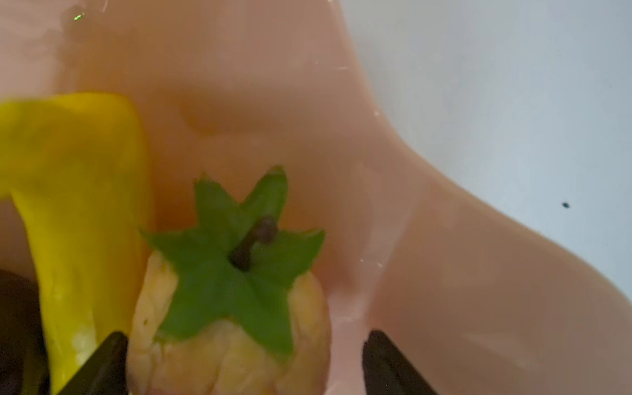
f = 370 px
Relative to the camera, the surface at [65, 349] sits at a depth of 89 mm.
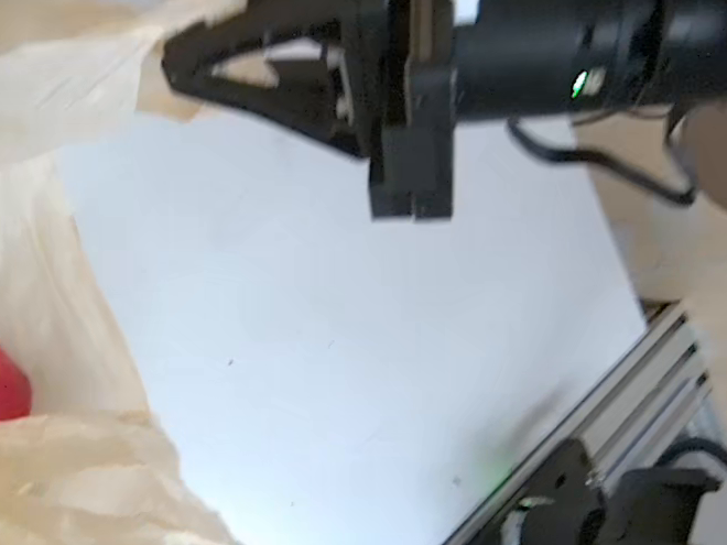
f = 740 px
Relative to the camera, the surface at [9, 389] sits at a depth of 332 mm.
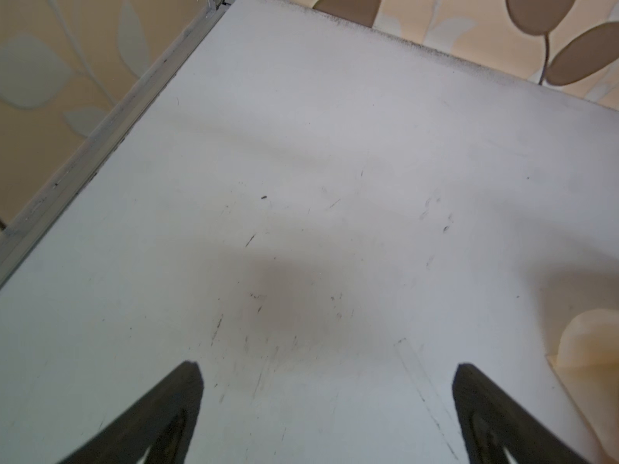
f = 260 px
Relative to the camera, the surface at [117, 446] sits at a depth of 64 mm.
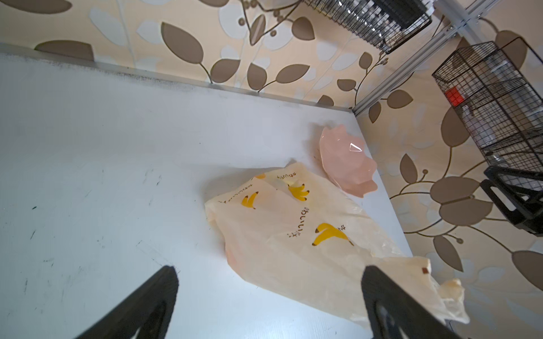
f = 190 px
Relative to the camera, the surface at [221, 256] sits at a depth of 403 mm.
